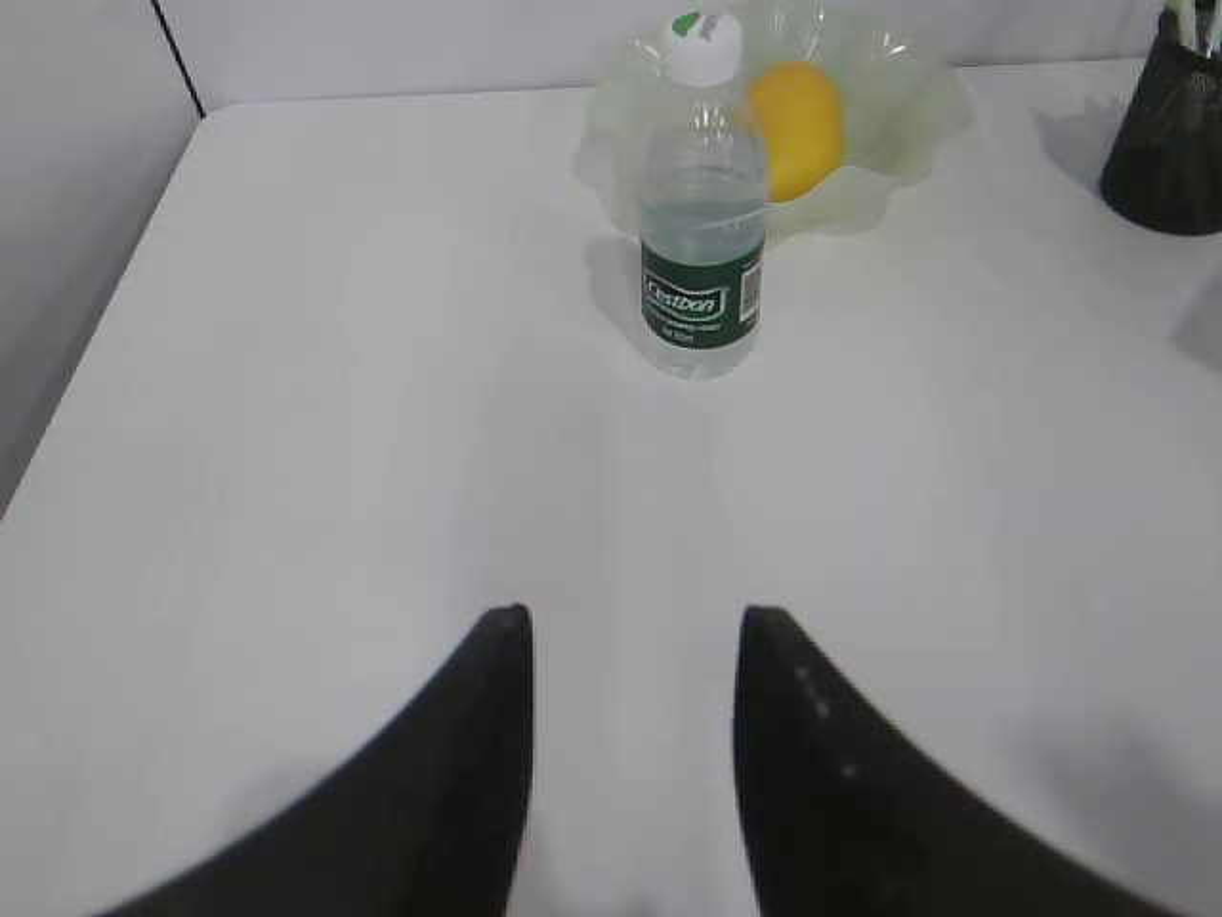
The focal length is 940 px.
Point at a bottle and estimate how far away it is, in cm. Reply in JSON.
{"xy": [701, 190], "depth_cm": 39.7}
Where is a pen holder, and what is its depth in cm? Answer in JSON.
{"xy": [1159, 180], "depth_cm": 51.4}
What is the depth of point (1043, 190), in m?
0.562
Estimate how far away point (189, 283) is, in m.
0.543
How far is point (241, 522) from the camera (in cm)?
43.0
